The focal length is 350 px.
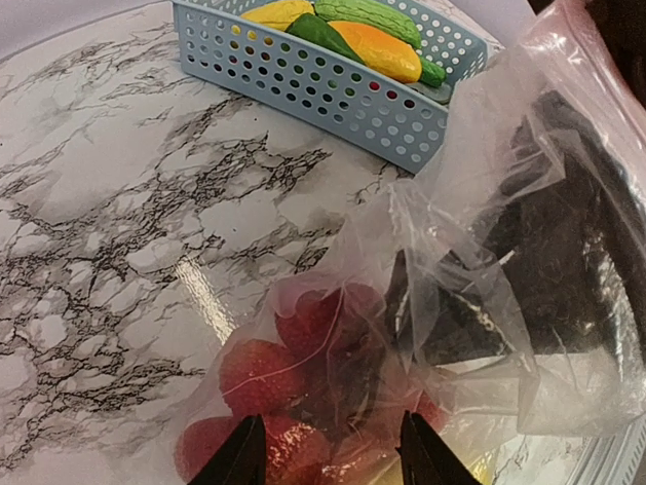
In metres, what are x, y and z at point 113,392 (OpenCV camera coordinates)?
(-0.128, 0.089, 0.171)

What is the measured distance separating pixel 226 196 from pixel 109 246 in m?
0.09

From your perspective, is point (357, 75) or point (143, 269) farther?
point (357, 75)

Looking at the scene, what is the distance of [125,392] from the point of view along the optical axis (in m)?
0.17

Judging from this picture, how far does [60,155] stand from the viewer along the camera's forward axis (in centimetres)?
22.3

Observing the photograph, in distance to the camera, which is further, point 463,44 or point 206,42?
point 463,44

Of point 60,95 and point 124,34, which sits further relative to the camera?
point 124,34

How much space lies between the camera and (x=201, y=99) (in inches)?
11.21

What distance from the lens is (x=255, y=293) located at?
224 millimetres

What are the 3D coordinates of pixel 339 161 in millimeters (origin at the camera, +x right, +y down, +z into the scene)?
(14, -69, 293)

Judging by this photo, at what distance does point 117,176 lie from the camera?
0.23 meters

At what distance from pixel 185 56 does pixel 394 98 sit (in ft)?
0.63

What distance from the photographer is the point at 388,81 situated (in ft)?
0.75

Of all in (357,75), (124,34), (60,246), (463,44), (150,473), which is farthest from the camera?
(463,44)

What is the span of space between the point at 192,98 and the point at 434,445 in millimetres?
314

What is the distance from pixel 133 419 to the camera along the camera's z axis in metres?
0.17

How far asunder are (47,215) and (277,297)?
0.608 ft

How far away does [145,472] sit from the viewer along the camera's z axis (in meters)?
0.15

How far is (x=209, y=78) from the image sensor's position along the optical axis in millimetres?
290

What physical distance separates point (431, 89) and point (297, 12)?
7.25 inches

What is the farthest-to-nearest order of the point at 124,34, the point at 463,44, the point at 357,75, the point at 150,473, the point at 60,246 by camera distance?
the point at 463,44, the point at 124,34, the point at 357,75, the point at 60,246, the point at 150,473

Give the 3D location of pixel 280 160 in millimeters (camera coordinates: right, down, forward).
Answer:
(-34, -67, 277)
